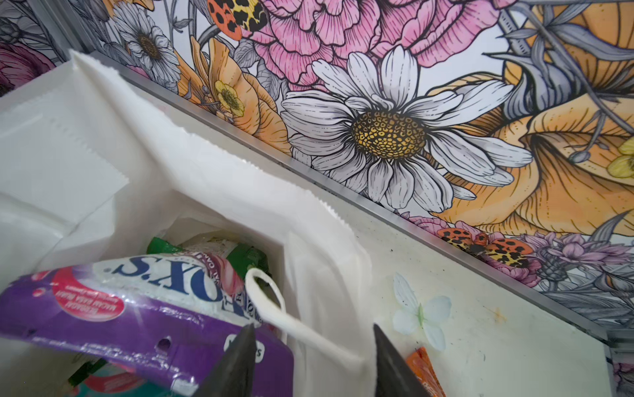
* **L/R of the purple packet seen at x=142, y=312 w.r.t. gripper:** left
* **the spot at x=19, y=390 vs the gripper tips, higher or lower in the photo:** lower
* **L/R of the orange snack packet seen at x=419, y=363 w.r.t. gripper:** right
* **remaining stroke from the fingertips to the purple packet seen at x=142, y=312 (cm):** 1.4
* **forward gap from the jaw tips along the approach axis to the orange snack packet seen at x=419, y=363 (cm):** 12.7
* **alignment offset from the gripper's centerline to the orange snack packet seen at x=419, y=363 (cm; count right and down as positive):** 15.7, 23.4
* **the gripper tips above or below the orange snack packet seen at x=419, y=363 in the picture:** above
